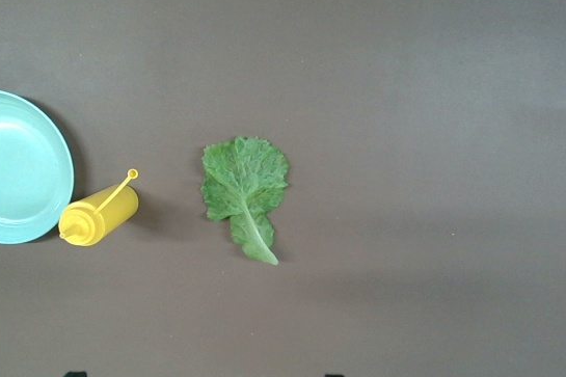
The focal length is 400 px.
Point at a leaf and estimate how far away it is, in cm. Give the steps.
Position in the image: (244, 184)
Opposite edges: (239, 243), (247, 138)
Size in pixels = √((247 - 239)² + (243 - 138)²) = 105 px
Real size ≈ 13.7 cm
Depth = focal length × real size / size in pixels = 400 × 13.7 / 105 = 52.2 cm
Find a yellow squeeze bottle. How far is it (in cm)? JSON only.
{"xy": [91, 217], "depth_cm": 40.2}
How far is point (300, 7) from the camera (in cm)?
47.9
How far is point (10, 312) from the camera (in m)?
0.59
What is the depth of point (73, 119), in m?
0.52
